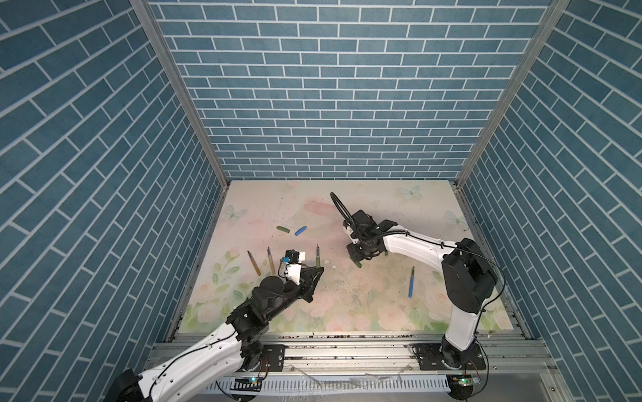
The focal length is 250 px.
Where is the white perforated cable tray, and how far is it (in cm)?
(268, 386), 71.2 cm
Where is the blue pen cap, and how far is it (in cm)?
(302, 229), 105.4 cm
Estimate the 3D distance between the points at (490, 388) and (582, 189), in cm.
60.4
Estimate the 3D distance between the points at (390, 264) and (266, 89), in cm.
81.1
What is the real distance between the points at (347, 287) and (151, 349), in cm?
65.0
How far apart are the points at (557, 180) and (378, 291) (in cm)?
65.5
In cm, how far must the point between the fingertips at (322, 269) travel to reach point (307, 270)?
5.4
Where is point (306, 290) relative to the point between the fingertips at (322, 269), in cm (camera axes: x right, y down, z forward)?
-3.9, 3.1, -9.9
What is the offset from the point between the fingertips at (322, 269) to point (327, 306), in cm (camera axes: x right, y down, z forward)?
1.3, 15.6, 10.3
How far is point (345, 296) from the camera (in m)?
0.879
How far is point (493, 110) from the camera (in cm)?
97.7
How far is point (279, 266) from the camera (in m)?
0.647
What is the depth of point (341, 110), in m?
0.972
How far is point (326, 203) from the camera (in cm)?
116.1
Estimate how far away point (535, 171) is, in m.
0.813
